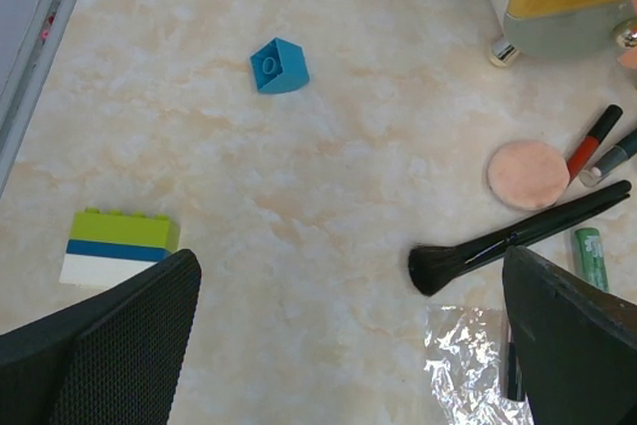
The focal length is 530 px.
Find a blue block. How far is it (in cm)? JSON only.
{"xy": [279, 63], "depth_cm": 40.0}
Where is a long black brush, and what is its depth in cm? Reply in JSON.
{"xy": [437, 264], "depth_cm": 37.3}
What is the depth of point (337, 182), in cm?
40.1
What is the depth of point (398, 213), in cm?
39.8
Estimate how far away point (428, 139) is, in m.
0.417
